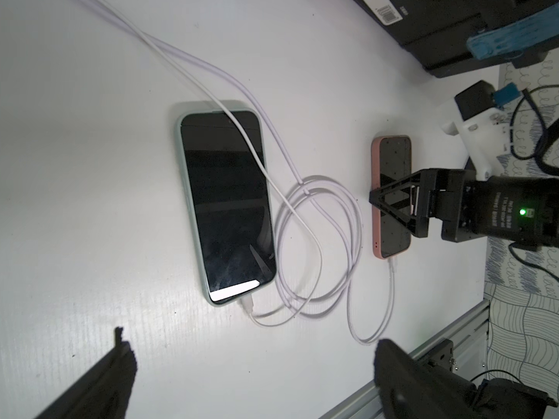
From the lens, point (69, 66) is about 0.14m away.
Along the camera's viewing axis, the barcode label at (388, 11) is 0.29m out.
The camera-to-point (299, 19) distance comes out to 0.24m.
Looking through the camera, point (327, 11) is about 0.26m away.
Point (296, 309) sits 0.27m from the camera.
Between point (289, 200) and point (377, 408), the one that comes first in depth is point (289, 200).
